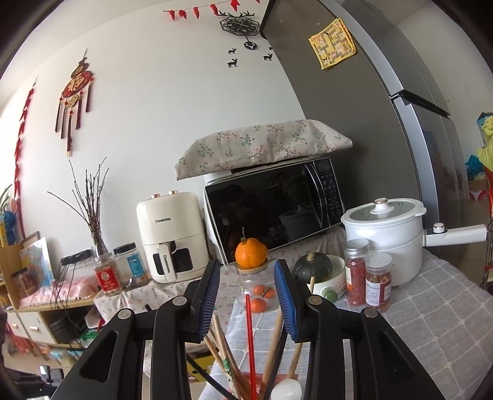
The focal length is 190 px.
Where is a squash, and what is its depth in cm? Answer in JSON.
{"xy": [314, 271], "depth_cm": 40.5}
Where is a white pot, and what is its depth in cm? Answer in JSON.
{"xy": [385, 234], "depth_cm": 31.3}
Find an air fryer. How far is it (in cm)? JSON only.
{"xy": [169, 234], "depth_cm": 55.2}
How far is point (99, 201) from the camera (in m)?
0.69
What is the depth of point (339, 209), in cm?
61.2
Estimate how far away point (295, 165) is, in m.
0.57
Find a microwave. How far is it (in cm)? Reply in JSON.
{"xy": [274, 209], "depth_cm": 57.1}
